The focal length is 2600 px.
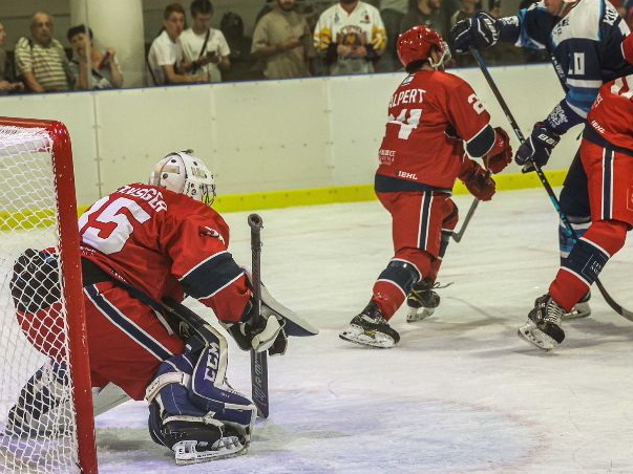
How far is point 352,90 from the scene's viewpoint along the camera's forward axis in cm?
1830

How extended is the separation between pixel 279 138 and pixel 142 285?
454 inches

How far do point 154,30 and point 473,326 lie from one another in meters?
8.34

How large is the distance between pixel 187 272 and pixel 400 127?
3770 mm

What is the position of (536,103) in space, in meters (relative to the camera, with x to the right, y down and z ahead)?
(1.60, -0.97, 18.83)

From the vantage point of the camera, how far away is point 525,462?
244 inches

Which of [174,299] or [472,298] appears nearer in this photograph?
[174,299]

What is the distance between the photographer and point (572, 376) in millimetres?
8079

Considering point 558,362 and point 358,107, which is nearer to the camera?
point 558,362

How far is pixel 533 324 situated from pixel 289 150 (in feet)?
30.9

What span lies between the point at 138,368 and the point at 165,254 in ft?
0.97

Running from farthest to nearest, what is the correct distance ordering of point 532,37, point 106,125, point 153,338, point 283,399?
point 106,125, point 532,37, point 283,399, point 153,338

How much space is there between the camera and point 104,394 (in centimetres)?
692

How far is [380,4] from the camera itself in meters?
18.8

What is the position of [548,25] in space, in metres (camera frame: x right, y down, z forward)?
(0.90, -0.82, 10.07)

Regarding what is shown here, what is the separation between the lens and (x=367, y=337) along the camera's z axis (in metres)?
9.28

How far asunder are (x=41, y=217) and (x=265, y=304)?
239cm

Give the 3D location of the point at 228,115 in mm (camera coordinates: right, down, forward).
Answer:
(-605, -832, 17832)

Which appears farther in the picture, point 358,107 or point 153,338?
point 358,107

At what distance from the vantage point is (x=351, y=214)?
1700 centimetres

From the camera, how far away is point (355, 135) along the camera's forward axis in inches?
722

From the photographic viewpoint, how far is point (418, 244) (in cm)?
962

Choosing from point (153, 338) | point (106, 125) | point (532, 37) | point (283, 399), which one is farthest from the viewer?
point (106, 125)
